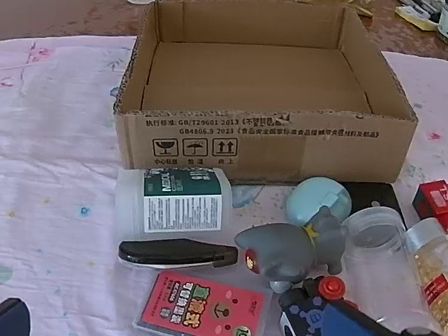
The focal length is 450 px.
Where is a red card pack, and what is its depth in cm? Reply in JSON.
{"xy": [213, 312], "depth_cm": 29.6}
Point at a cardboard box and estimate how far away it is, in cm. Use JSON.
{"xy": [260, 90], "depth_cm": 46.4}
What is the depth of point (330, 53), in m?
0.53
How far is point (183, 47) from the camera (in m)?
0.53
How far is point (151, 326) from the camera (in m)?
0.29
